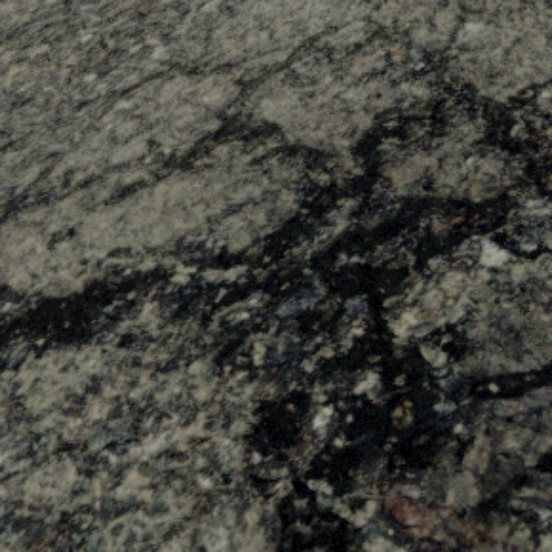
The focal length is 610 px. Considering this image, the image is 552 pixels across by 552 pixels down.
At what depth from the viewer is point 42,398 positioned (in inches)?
44.9

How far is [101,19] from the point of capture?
6.96 feet

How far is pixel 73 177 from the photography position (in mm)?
1549

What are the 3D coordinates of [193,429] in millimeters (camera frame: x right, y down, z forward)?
(-125, 247, 1011)

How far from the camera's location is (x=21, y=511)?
1.01 metres

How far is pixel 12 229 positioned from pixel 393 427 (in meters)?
1.01

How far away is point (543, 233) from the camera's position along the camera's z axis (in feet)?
3.43

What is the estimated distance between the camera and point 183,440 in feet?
3.29

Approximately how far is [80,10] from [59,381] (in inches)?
61.1

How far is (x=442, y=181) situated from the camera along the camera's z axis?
1.20 m

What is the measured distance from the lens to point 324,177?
4.27ft

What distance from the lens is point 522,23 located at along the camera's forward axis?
146 cm

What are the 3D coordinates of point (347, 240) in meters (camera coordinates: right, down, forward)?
(0.15, -0.07, 1.17)

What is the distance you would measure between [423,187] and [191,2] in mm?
1221

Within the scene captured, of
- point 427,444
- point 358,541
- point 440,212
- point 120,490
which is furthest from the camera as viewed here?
point 440,212

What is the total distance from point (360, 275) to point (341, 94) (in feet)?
1.87

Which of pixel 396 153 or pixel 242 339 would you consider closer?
pixel 242 339

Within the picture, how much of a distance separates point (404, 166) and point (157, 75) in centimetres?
85

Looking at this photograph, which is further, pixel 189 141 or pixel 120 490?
pixel 189 141

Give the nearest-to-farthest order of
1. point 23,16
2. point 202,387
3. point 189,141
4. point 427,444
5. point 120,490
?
point 427,444 < point 120,490 < point 202,387 < point 189,141 < point 23,16

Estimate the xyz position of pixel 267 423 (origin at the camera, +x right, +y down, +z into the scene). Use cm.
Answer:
(-1, 23, 98)

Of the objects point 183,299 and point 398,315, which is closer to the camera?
point 398,315

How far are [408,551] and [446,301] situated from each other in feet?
1.35
